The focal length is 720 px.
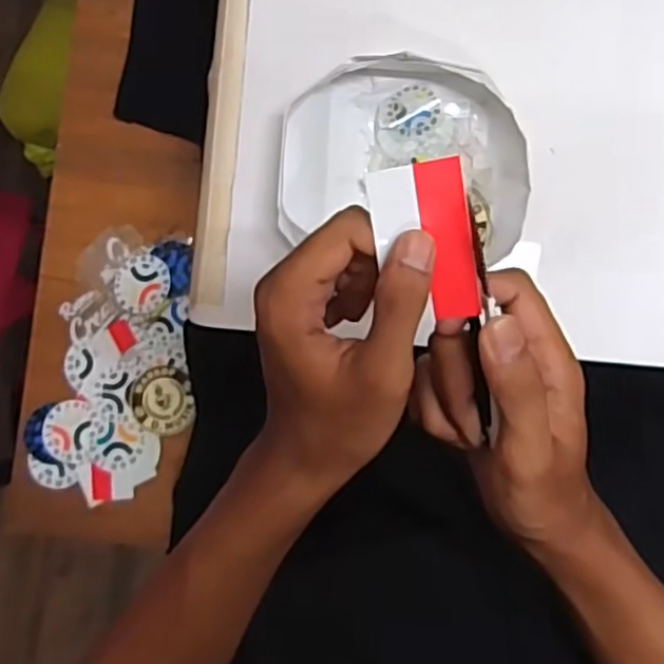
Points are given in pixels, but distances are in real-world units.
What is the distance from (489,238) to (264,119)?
0.198m

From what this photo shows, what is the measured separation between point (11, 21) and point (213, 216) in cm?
138.4

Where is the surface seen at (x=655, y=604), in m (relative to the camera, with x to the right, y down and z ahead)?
(0.149, 0.122, 0.359)

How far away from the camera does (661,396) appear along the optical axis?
0.655m

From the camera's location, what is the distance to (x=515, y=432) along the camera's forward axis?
313 millimetres

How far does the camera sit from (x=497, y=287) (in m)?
0.328

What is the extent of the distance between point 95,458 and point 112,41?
0.422 meters

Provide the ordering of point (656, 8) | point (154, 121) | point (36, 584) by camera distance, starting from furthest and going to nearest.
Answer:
point (36, 584)
point (154, 121)
point (656, 8)

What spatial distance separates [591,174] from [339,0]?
0.798ft

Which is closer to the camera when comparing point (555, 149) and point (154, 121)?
point (555, 149)

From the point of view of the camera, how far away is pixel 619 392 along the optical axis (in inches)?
25.70

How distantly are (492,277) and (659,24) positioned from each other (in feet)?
1.087

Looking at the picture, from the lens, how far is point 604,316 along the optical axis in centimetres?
56.2

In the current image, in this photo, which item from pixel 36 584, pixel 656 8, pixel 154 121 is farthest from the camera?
pixel 36 584

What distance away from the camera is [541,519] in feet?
1.090

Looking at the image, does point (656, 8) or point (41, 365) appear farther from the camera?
point (41, 365)

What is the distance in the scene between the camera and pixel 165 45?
703 mm

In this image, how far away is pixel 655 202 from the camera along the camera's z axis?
1.745ft

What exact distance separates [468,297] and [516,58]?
12.11 inches

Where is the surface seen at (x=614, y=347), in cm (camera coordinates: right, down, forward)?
(21.9, 1.0, 56.5)

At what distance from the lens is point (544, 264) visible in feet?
1.839

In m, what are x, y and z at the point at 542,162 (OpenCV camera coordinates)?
(0.163, -0.132, 0.539)
